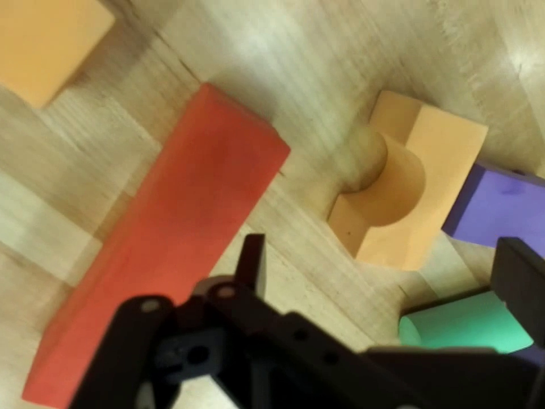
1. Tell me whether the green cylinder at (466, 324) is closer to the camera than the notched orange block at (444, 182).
no
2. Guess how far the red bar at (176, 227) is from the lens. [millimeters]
164 millimeters or so.
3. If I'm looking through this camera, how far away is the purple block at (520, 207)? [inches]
About 7.8 inches from the camera.
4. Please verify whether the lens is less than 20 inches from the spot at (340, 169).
yes
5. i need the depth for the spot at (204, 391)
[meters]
Looks like 0.256 meters.
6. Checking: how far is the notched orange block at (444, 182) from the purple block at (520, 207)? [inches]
It's about 2.0 inches.
